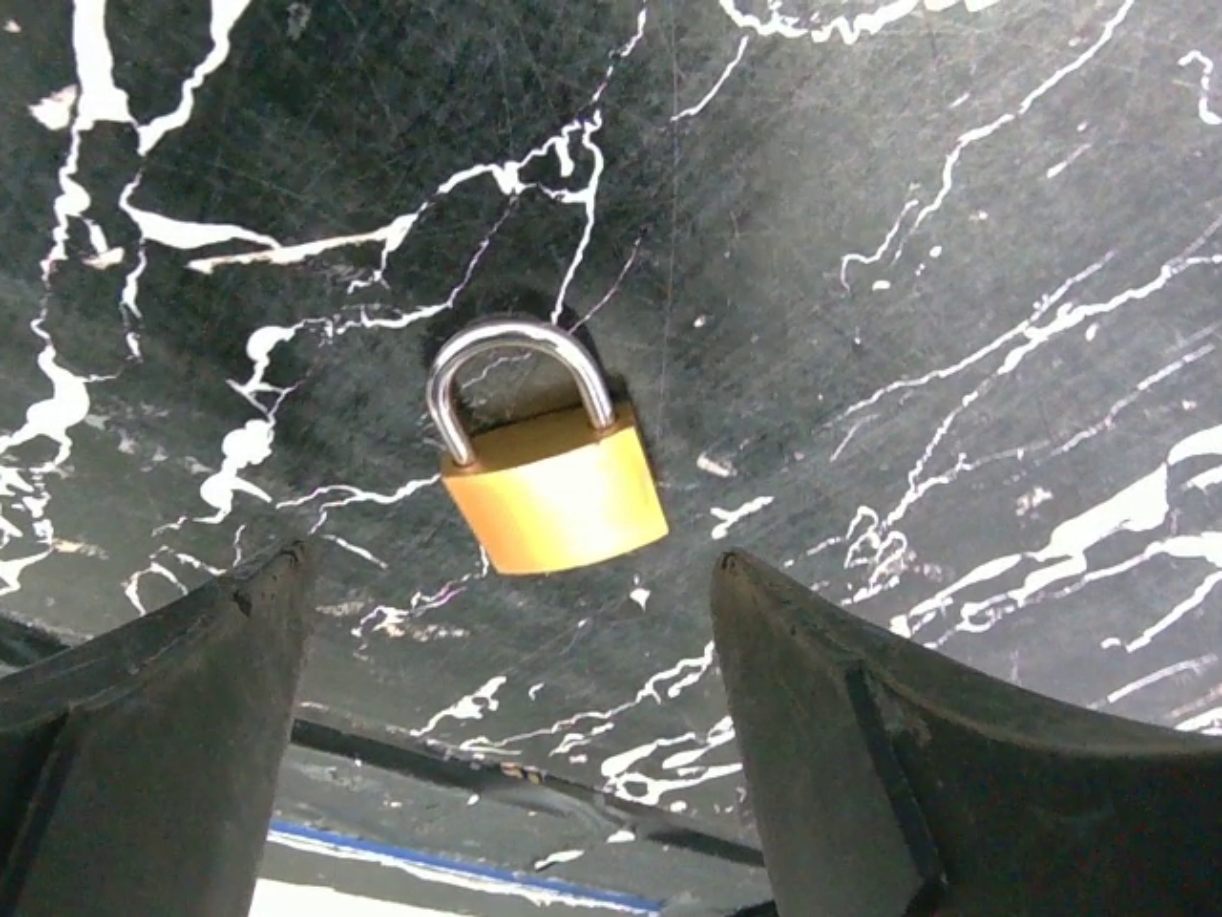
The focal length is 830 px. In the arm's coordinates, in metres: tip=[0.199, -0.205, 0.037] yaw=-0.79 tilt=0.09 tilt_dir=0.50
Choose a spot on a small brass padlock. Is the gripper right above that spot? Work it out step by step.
Small brass padlock: pixel (550, 482)
Going straight down, the gripper lands at: (507, 523)
Error right in the image ≈ 0.008 m
Error up in the image ≈ 0.011 m
Image right, in the arm's axes = (cos(yaw), sin(yaw)) = (cos(-0.79), sin(-0.79)) = (0.704, -0.710)
Image up, in the arm's axes = (-sin(yaw), cos(yaw)) = (0.710, 0.704)
Move = error right * image right + error up * image up = 0.008 * (0.704, -0.710) + 0.011 * (0.710, 0.704) = (0.013, 0.002) m
Goal = tip + move = (0.199, -0.205) + (0.013, 0.002) = (0.212, -0.203) m
Distance to move = sqrt(0.013^2 + 0.002^2) = 0.013 m
Lined up (within 0.02 m)? 0.013 < 0.02, so yes
